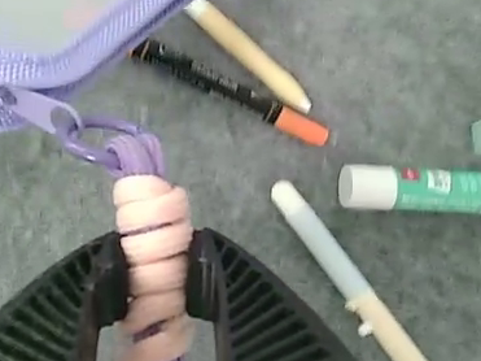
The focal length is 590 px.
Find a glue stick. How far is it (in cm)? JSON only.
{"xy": [428, 188], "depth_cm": 26.1}
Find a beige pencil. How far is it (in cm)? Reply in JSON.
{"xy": [246, 55], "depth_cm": 27.6}
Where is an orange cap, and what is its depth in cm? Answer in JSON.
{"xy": [302, 126], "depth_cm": 27.3}
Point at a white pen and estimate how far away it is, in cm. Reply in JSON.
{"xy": [370, 303], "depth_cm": 26.0}
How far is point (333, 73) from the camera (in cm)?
28.7
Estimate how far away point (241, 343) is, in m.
0.099
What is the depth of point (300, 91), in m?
0.277
